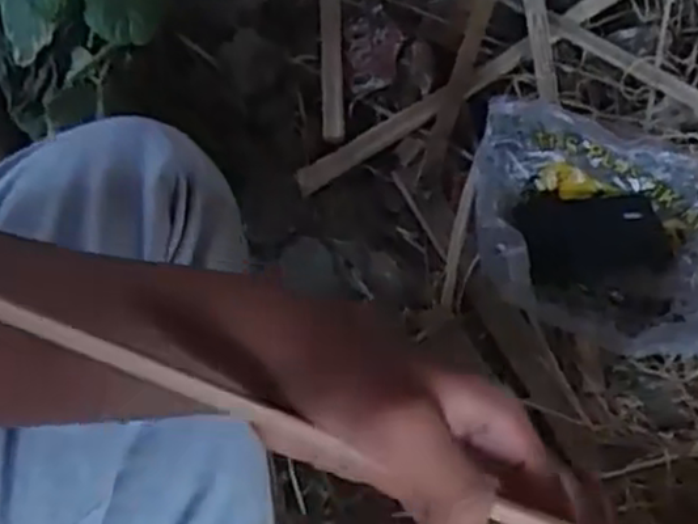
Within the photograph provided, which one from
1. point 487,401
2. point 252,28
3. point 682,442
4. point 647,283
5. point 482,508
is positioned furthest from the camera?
point 252,28

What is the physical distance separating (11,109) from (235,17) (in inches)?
12.42

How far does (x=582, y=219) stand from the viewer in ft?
2.953

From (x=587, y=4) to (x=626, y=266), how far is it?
1.177 feet

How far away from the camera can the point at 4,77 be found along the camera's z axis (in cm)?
79.9

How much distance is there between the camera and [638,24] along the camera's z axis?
41.15 inches

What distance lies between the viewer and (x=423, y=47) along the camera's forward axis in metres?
0.994

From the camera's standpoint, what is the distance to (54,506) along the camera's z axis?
500 millimetres

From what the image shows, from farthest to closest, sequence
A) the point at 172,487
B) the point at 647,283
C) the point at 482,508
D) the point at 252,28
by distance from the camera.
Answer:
the point at 252,28, the point at 647,283, the point at 172,487, the point at 482,508

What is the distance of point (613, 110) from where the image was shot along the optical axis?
39.47 inches

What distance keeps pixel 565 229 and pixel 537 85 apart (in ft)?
0.596

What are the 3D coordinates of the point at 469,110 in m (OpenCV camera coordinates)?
(0.129, -0.162, 0.982)

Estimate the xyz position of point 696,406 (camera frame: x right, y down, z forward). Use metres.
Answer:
(0.304, 0.127, 0.800)

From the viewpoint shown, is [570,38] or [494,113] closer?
[494,113]

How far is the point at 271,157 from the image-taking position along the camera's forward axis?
92.3cm

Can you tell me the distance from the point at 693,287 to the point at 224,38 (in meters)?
0.556

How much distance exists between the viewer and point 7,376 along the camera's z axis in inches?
16.22

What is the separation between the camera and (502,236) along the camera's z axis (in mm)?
794

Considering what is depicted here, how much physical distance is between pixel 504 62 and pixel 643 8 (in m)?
0.202

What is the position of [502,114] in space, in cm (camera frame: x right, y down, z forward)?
(15.2, -14.6, 90.6)

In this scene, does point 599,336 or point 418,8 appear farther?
point 418,8

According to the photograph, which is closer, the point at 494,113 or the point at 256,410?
the point at 256,410

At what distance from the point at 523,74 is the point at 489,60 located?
46 mm
